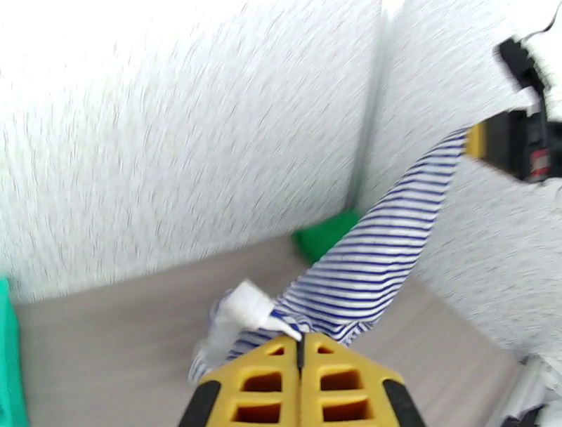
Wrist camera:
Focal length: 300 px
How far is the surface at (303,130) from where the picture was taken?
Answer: Looks like 709 millimetres.
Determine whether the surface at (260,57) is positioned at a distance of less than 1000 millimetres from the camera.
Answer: Yes.
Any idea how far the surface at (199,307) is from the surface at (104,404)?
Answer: Looks like 298 millimetres.
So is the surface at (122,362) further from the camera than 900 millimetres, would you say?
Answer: No.
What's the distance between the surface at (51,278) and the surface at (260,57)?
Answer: It's about 660 millimetres.
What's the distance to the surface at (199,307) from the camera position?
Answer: It's 560 millimetres away.
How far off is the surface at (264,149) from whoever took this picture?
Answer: Roughly 669 millimetres.
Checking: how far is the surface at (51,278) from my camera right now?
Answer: The surface at (51,278) sits about 462 millimetres away.
